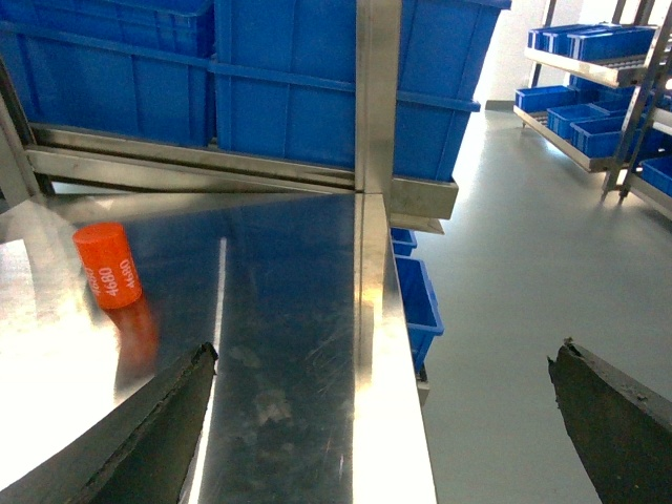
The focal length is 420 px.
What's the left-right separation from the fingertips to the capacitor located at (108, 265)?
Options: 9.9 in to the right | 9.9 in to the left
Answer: 9.9 in to the left
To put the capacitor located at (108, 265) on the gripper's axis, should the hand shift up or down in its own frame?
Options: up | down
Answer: down
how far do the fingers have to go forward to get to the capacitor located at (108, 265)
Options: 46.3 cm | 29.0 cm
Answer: 29.0 cm
